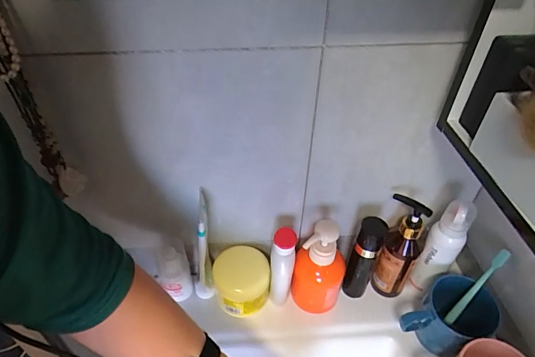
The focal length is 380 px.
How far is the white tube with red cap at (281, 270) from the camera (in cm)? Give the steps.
Edge pixels: (286, 226), (277, 305)
True size ≈ 11.2 cm
Size in pixels = √((286 − 277)² + (305 − 226)²) = 80 px
Distance from the camera = focal length × true size / size in pixels = 380 × 11.2 / 80 = 53.2 cm
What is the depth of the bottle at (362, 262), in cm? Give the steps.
Edge pixels: (378, 217), (348, 296)
True size ≈ 12.3 cm
Size in pixels = √((378 − 348)² + (296 − 217)²) = 85 px
Distance from the camera = focal length × true size / size in pixels = 380 × 12.3 / 85 = 55.0 cm
